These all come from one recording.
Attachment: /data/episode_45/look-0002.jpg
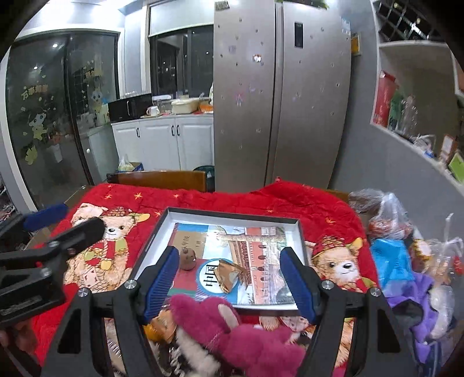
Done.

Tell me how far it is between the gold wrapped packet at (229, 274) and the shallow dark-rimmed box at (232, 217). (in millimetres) approximately 150 mm
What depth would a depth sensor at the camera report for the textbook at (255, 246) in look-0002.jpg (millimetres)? approximately 362 mm
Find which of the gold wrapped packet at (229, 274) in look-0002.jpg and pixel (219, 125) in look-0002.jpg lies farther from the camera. pixel (219, 125) in look-0002.jpg
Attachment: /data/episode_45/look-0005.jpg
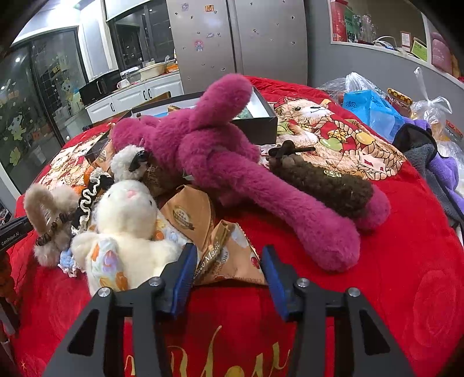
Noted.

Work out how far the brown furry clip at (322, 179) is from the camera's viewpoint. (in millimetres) approximately 113 mm
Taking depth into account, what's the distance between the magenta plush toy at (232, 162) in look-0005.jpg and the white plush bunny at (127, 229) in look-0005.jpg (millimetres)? approximately 83 mm
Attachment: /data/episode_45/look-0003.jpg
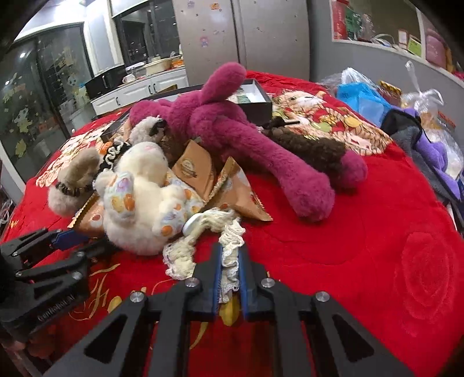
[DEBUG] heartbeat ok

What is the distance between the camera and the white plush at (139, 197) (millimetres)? approximately 110 mm
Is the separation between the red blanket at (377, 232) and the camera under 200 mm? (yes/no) yes
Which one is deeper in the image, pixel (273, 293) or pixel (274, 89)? pixel (274, 89)
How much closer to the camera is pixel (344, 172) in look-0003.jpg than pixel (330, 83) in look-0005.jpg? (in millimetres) 314 mm
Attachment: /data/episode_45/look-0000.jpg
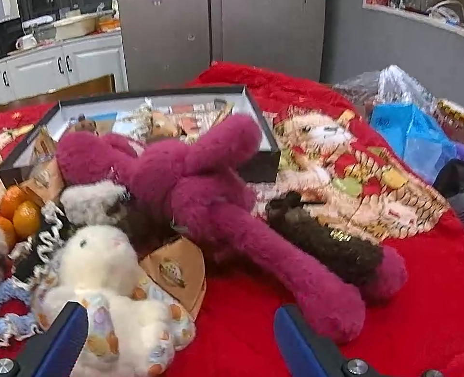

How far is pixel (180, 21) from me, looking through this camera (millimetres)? approximately 1115 mm
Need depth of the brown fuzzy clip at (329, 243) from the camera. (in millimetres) approximately 186 mm
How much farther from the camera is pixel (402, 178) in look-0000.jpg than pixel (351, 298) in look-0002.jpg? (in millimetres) 243 mm
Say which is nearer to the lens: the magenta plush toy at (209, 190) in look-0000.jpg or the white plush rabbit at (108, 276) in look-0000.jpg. the white plush rabbit
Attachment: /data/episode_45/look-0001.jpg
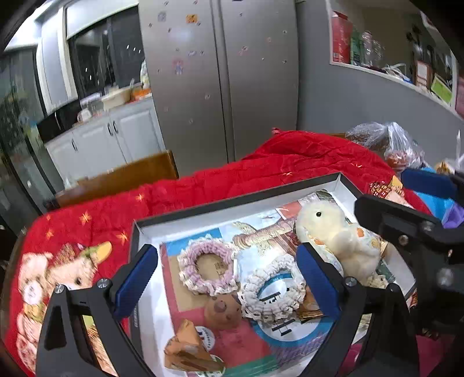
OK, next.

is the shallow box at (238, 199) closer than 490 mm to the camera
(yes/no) yes
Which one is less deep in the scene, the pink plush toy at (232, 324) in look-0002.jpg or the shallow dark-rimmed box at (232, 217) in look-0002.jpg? the pink plush toy
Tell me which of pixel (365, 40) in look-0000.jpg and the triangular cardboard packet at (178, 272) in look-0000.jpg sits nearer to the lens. the triangular cardboard packet at (178, 272) in look-0000.jpg
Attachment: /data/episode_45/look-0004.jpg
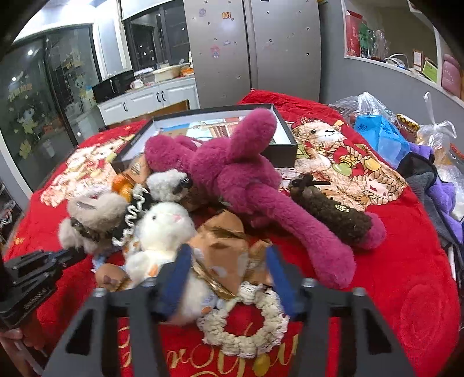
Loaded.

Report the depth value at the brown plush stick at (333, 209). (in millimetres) approximately 142 mm
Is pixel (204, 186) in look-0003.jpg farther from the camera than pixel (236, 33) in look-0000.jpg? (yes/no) no
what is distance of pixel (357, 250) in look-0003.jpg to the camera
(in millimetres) approximately 110 mm
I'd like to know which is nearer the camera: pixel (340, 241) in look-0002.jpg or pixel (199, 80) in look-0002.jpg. pixel (340, 241) in look-0002.jpg
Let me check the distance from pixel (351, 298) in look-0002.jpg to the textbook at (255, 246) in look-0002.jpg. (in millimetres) approximately 303 mm
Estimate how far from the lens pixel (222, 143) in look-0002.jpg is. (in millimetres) approximately 1205 mm
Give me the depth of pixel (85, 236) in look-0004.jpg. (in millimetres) approximately 143 mm
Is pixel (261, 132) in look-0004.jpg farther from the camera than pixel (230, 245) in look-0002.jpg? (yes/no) no
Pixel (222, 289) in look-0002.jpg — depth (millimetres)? approximately 281 mm
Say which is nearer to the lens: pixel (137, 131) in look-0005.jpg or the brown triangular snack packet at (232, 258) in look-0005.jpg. the brown triangular snack packet at (232, 258) in look-0005.jpg
